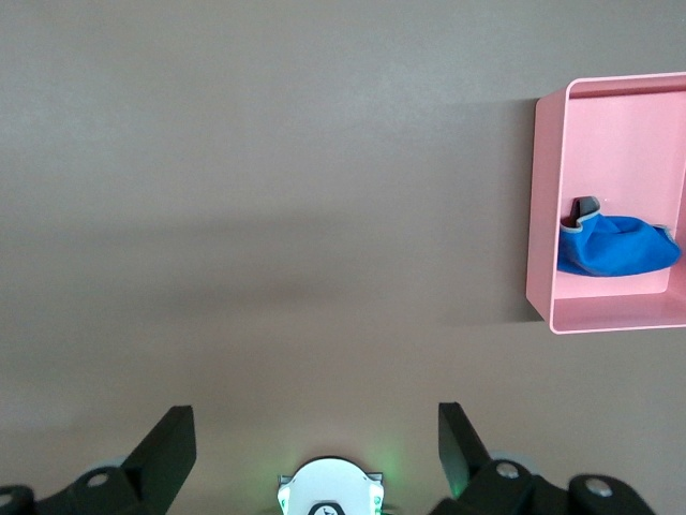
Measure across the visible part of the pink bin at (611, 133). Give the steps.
Physical size: about 32.5 cm
Edge pixels: (606, 77), (606, 330)
Size in the image = 330 - 77 = 253 px
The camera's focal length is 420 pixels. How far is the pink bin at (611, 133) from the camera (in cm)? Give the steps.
Distance from the camera = focal length * physical size / size in the image = 420 * 32.5 / 253 = 54.0 cm
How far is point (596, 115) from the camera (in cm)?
57.8
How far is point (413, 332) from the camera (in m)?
0.667
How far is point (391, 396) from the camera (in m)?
0.698
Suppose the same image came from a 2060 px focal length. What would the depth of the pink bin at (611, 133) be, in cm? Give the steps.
Distance from the camera = focal length * physical size / size in the image = 2060 * 32.5 / 253 = 264.6 cm
